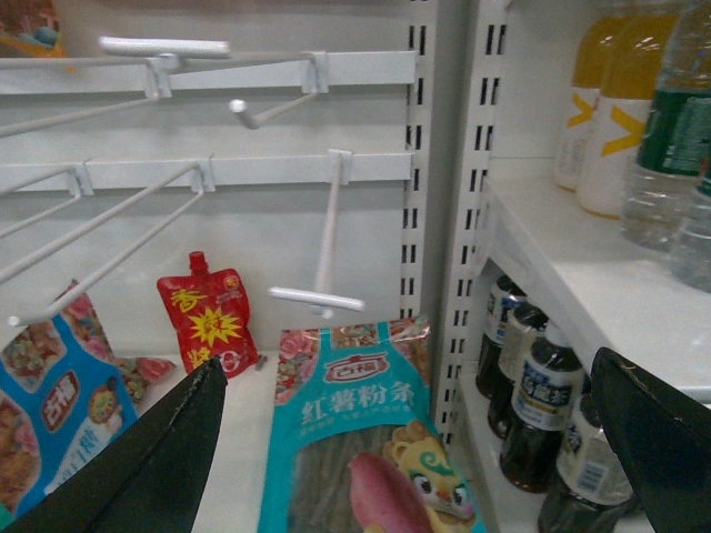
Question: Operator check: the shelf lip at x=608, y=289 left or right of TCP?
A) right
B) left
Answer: A

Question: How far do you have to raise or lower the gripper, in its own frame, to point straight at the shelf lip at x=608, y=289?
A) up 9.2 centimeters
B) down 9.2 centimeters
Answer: B

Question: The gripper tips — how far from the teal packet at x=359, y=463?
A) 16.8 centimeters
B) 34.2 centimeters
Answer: B

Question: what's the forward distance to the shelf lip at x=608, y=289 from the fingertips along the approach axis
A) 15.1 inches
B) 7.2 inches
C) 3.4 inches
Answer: B

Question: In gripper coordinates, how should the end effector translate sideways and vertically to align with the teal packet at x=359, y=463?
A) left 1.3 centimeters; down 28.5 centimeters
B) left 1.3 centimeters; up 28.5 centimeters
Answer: A

